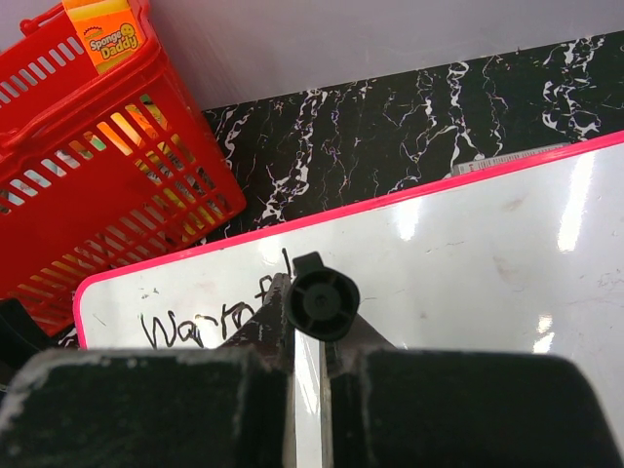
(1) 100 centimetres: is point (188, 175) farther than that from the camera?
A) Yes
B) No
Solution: B)
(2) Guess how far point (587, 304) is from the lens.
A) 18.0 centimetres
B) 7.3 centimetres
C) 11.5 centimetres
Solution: A)
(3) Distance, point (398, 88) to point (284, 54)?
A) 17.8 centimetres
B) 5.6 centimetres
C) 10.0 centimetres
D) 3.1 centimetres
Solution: A)
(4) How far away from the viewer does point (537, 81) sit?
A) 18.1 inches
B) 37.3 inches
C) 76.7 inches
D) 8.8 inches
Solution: A)
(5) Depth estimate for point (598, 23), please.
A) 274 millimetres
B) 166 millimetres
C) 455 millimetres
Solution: C)
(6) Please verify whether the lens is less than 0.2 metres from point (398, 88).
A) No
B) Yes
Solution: A)
